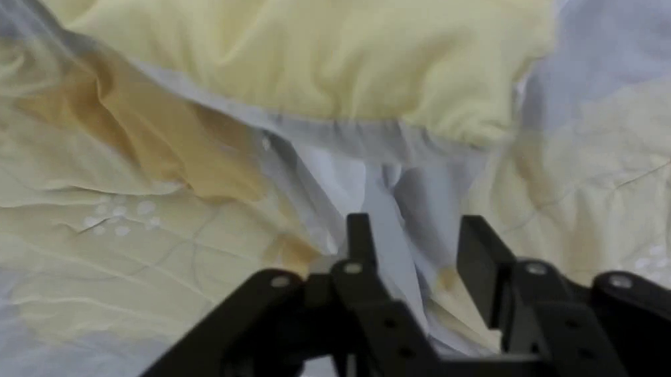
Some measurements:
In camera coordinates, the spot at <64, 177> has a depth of 46.4 cm.
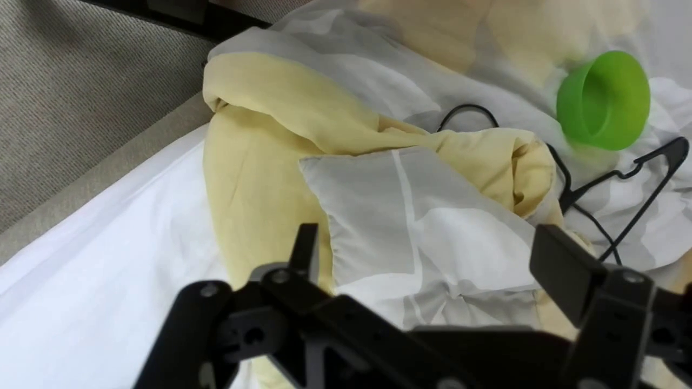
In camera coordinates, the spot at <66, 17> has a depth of 84.0 cm.
